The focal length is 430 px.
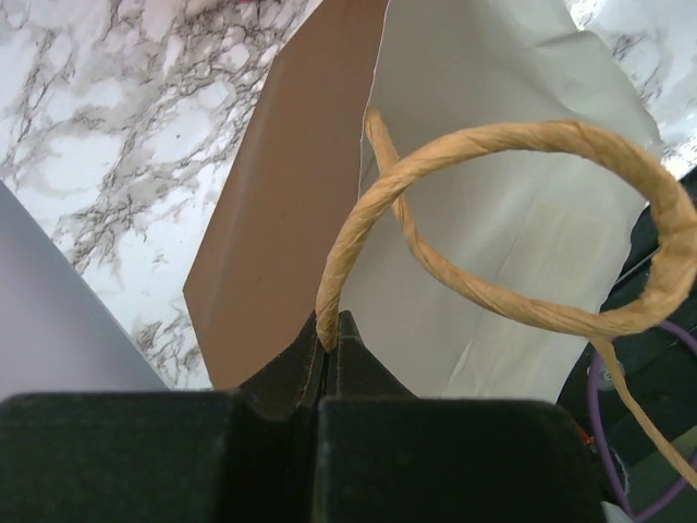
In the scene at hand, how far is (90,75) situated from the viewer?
1.477ft

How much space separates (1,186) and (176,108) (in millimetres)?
242

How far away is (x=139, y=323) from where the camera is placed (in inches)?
18.07

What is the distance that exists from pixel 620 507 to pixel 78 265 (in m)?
0.587

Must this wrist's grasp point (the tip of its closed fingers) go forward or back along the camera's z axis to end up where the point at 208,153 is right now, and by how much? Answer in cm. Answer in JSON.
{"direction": "forward", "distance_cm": 27.9}

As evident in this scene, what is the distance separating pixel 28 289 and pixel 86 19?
294 mm

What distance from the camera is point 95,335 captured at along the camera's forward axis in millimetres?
462

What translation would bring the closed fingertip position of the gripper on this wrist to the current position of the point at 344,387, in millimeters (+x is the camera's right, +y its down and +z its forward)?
(5, 4, -67)

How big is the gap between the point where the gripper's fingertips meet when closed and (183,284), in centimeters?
35.4

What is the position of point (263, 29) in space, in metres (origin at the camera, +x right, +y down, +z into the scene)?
(-0.085, -0.228, 0.407)

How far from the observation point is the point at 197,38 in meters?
0.422

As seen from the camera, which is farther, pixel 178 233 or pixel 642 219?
pixel 178 233

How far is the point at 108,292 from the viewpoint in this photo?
465 millimetres

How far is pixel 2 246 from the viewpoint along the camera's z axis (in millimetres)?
465

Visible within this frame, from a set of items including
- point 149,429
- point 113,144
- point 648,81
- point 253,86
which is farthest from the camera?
point 113,144

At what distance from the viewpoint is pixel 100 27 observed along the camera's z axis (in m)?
0.444

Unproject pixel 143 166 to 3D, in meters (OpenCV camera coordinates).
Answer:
(-0.219, -0.106, 0.445)

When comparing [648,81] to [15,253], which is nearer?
[648,81]

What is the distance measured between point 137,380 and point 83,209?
0.646ft

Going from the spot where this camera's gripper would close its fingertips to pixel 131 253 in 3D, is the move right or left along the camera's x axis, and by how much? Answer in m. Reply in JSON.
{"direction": "left", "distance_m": 0.230}

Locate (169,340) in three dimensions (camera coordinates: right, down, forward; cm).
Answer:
(-19.4, 7.9, 45.3)

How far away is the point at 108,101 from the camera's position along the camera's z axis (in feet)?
1.469

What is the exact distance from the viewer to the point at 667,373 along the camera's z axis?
354 millimetres

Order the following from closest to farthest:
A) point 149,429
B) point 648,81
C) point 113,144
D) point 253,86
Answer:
point 149,429 → point 648,81 → point 253,86 → point 113,144

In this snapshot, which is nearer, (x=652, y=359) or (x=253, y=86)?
(x=652, y=359)

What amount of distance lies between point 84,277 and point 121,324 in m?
0.068

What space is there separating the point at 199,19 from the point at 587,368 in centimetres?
49.2
